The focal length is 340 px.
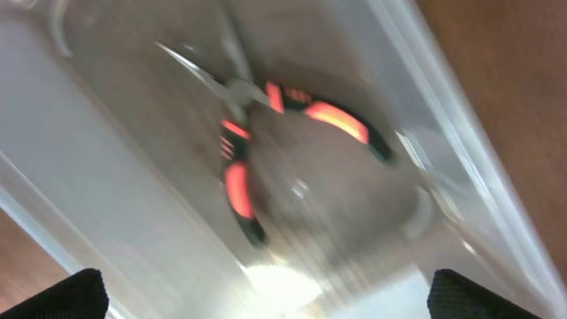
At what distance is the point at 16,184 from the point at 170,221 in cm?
11.9

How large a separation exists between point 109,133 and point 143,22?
0.083m

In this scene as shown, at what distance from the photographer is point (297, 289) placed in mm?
279

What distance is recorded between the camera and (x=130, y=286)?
11.21 inches

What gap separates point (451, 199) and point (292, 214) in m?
0.115

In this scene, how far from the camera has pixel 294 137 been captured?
0.770 feet

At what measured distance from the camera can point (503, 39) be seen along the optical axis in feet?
0.692

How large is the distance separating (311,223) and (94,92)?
18.4 centimetres

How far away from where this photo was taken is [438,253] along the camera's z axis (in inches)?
10.34

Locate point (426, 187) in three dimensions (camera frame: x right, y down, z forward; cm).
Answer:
(10.1, 2.0, 24.4)

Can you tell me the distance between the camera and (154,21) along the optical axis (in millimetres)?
212

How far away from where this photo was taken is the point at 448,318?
0.087 metres

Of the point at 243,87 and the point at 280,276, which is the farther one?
the point at 280,276

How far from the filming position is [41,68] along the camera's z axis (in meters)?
0.224

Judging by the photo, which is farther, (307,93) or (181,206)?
(181,206)

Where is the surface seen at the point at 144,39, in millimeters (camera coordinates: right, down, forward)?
(-92, -79, 216)

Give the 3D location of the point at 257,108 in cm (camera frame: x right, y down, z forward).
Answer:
(-1.8, -3.4, 22.9)

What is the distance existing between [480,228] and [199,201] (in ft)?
0.693

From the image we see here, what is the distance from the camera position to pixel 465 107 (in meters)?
0.225

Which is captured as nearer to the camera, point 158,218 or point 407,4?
point 407,4

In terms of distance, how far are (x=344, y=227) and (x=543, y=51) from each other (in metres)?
0.169
